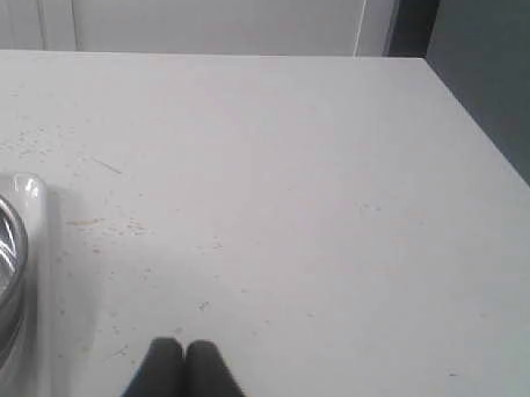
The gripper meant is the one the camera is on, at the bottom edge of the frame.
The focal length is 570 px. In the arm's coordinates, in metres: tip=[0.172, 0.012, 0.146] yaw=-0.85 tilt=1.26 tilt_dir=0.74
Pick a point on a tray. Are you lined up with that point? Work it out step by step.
Tray: at (41, 361)
Spot straight below the gripper: below the picture
Error right in the picture ≈ -0.083 m
Error up in the picture ≈ 0.133 m
Picture right, in the arm's axes = (cos(yaw), sin(yaw)) = (cos(-0.85), sin(-0.85)) = (0.660, -0.751)
Picture up, in the arm's axes = (-sin(yaw), cos(yaw)) = (0.751, 0.660)
Move = error right × picture right + error up × picture up = -0.083 × (0.660, -0.751) + 0.133 × (0.751, 0.660) = (0.045, 0.150) m
New position = tip + move = (0.172, 0.012) + (0.045, 0.150) = (0.217, 0.162) m
Distance to move = √(0.045² + 0.150²) = 0.157 m
Lined up (within 0.02 m)? 0.157 ≥ 0.02, so no
